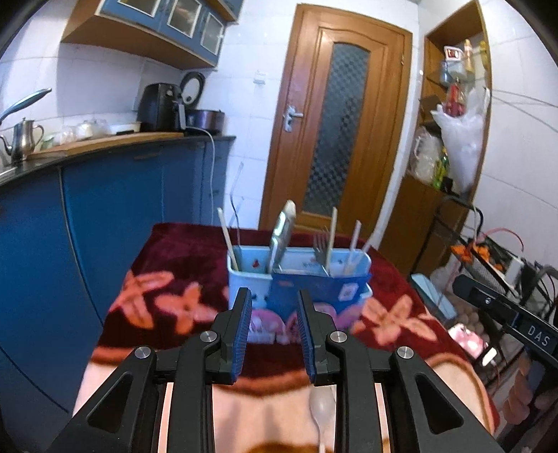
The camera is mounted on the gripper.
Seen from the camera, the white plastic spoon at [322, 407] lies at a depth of 0.176m.
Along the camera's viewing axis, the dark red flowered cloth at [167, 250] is 0.403m out.
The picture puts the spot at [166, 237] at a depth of 0.445m.
